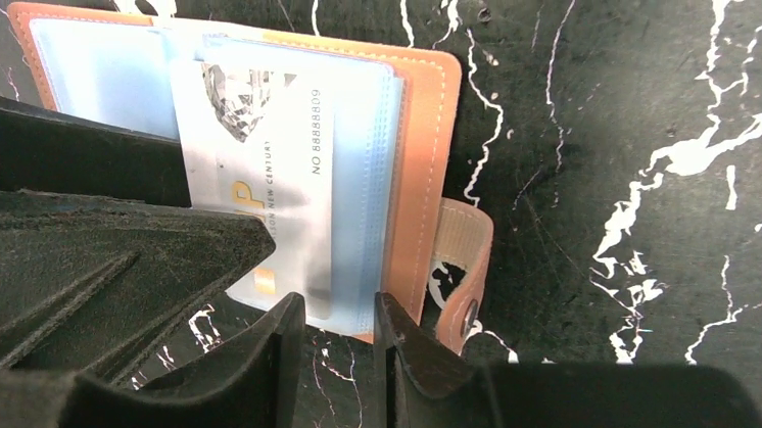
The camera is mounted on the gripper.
Project the fingertip-to-credit card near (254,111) vector onto the approach axis: how long is it? In inches, please. Answer: 1.2 inches
How far are the fingers' ends from the card holder near (440,230)? In inches, please. Answer: 1.7 inches
Is the gripper pointing at the credit card tightly enough, meaning within 1 inch? True or false? Answer: false
